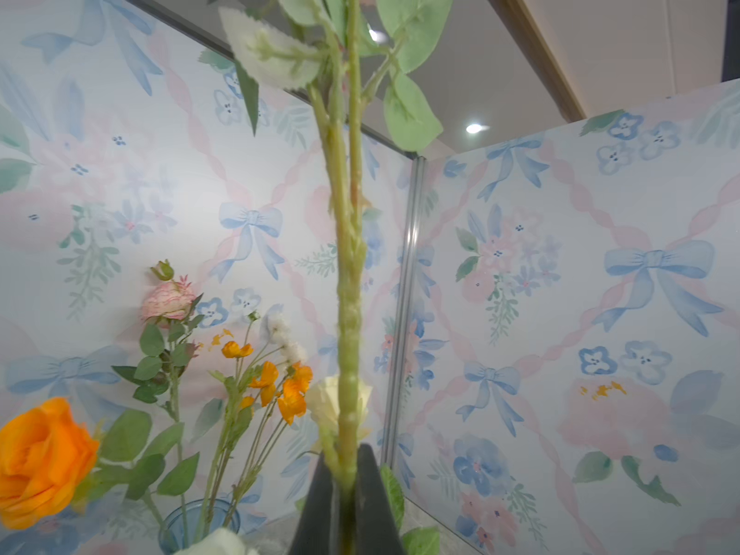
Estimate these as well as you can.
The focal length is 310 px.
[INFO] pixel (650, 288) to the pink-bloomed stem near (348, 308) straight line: 0.759 metres.
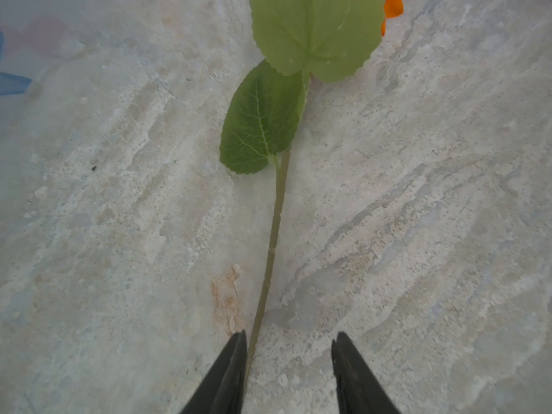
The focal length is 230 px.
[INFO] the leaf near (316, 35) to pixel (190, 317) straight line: 0.169 metres.
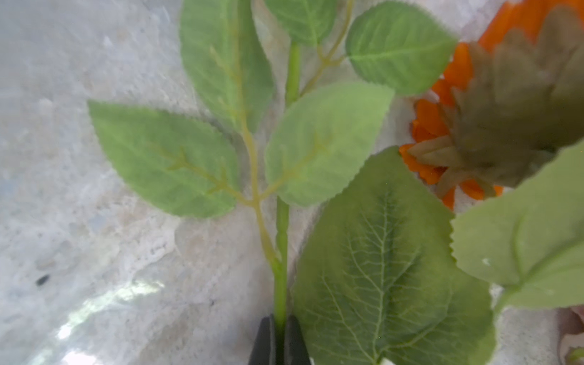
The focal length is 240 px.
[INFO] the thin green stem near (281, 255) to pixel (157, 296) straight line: 0.049 metres.
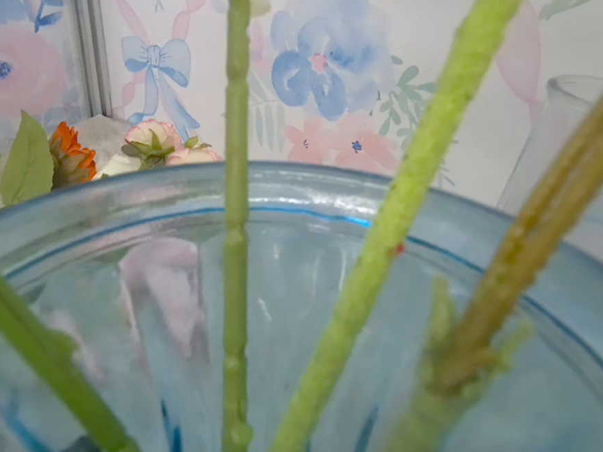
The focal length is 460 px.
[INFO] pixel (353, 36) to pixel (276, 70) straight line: 0.109 metres.
